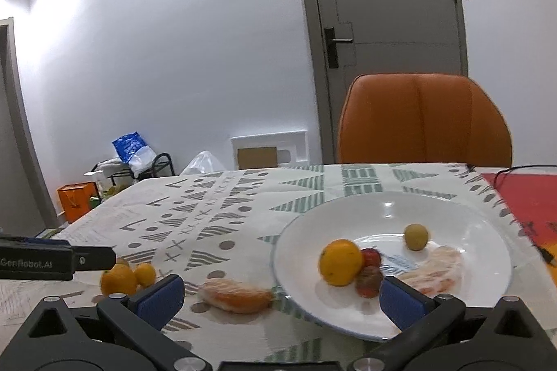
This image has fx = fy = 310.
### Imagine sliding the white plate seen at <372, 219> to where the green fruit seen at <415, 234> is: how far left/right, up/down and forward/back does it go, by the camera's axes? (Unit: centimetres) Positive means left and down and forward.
-3.1, 1.2, -4.3

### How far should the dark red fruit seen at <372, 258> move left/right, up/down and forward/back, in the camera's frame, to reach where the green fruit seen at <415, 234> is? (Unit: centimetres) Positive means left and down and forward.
-5.1, -1.7, 2.2

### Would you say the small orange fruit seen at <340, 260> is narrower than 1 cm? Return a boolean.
false

